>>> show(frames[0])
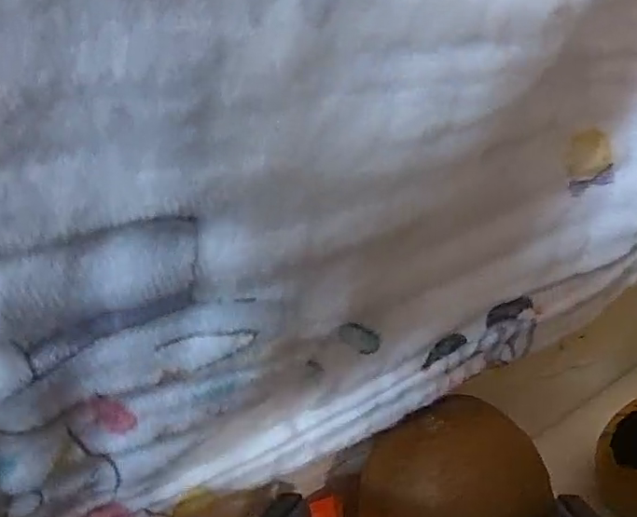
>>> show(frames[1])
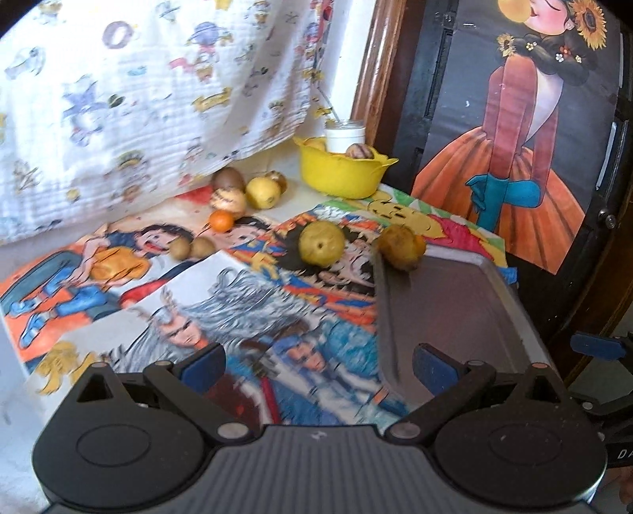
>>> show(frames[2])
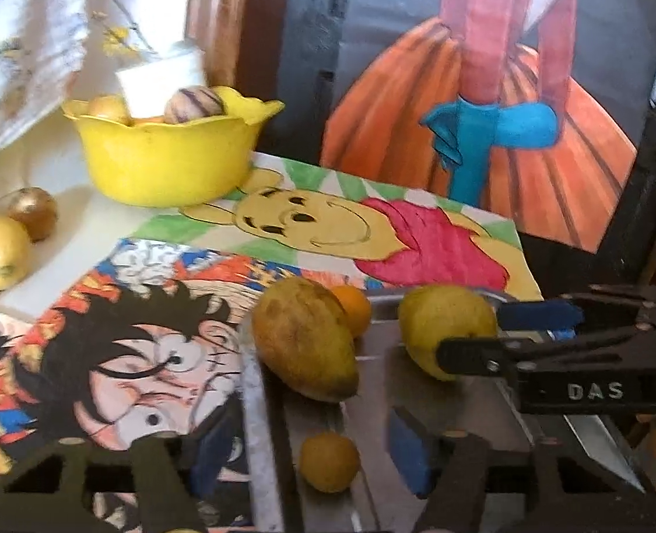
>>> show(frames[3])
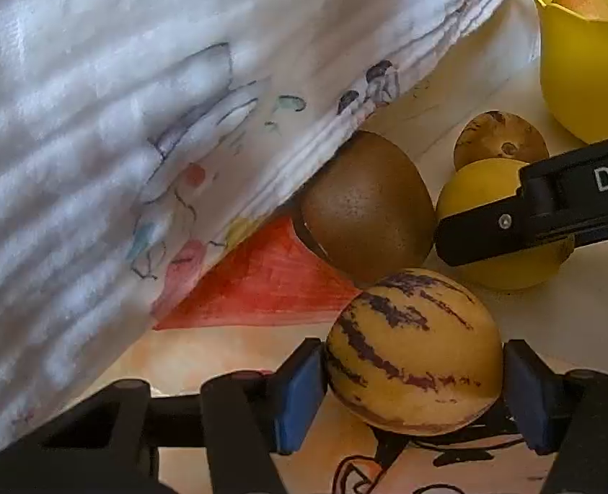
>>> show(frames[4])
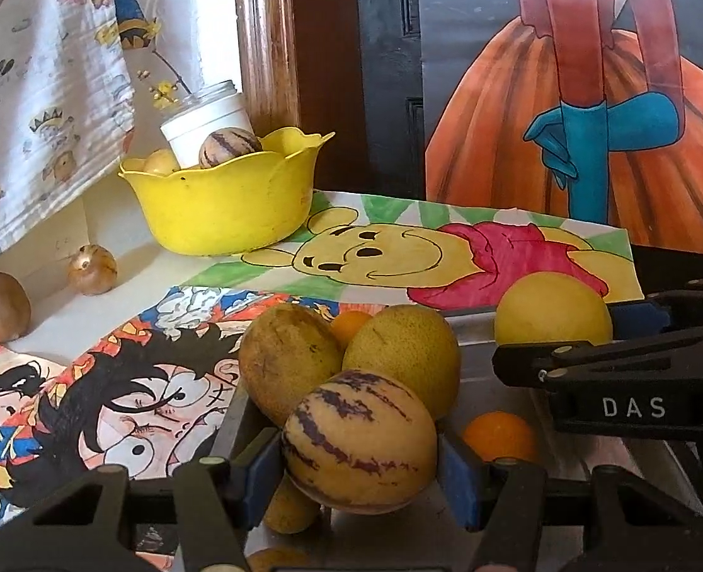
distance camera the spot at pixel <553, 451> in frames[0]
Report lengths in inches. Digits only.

9.5

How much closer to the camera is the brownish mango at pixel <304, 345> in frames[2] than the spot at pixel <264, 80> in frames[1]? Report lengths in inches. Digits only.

8.4

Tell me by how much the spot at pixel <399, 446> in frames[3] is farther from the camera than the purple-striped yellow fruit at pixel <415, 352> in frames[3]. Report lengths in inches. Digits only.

1.1

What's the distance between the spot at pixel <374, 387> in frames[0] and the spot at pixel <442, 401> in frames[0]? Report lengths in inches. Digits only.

1.5

